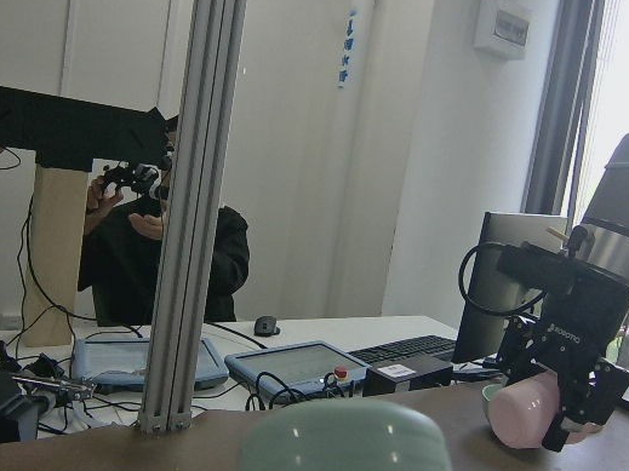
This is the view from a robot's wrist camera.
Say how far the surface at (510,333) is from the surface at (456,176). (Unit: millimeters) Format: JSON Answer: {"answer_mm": 2178}
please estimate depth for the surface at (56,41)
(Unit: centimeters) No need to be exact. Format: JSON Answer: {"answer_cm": 235}
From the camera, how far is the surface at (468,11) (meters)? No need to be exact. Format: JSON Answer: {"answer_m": 2.56}
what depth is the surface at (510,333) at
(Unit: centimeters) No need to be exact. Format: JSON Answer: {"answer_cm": 65}
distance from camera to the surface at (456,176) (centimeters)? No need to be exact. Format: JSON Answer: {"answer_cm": 274}
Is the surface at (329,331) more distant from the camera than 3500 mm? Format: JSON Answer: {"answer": false}
